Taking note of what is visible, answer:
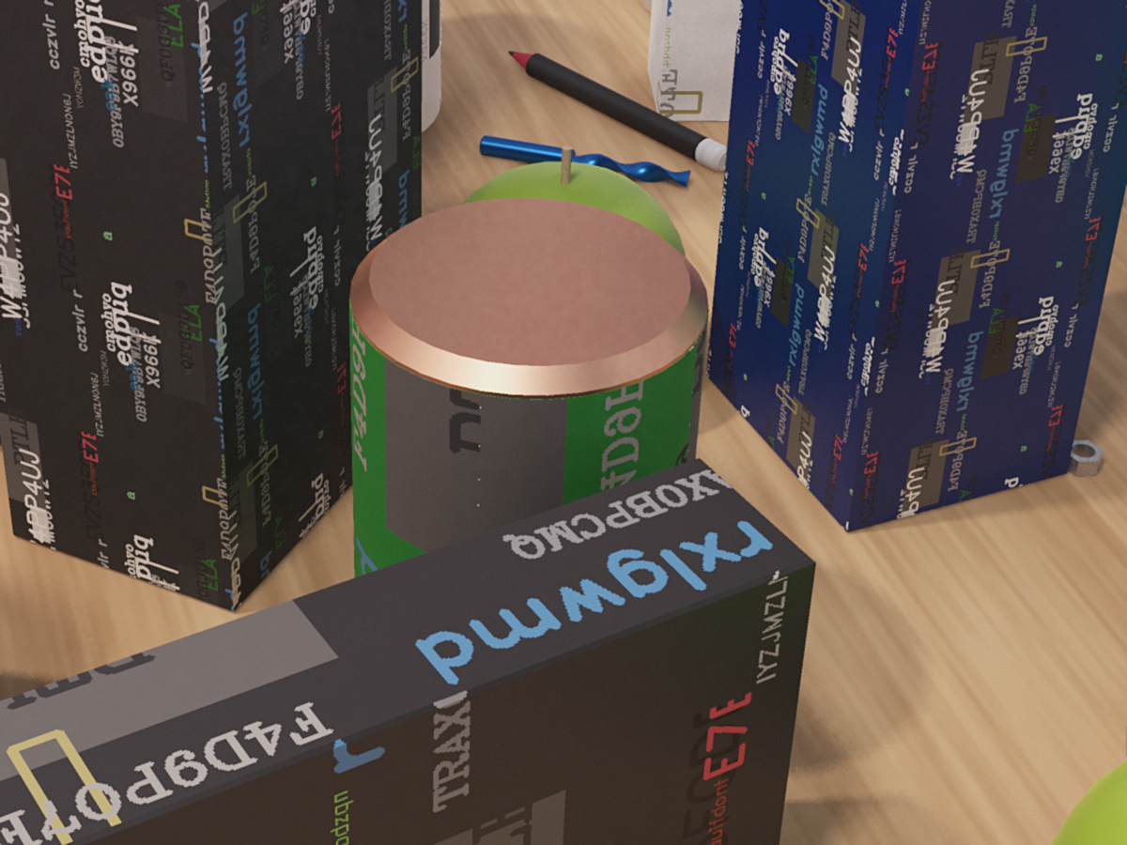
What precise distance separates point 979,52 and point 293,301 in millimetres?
167

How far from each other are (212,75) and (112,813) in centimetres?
17.2

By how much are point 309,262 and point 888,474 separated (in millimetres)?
157

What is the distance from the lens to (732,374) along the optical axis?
0.617m

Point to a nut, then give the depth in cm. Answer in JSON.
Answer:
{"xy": [1085, 458], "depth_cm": 59.9}

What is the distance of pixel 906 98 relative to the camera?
505mm

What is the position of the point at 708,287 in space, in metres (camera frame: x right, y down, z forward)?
(0.043, -0.040, 0.672)

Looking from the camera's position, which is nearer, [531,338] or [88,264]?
[531,338]

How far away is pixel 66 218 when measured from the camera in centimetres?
49.7

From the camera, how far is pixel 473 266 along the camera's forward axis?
1.526 ft

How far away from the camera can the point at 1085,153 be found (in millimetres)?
538

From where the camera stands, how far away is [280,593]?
0.548 m

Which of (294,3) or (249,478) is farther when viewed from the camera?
(249,478)

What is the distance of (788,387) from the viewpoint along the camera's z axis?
588 millimetres

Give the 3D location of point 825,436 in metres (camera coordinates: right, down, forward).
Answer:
(0.067, 0.003, 0.575)

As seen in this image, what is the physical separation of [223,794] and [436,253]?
0.483 feet

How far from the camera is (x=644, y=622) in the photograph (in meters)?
0.396

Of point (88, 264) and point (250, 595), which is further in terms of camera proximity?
point (250, 595)
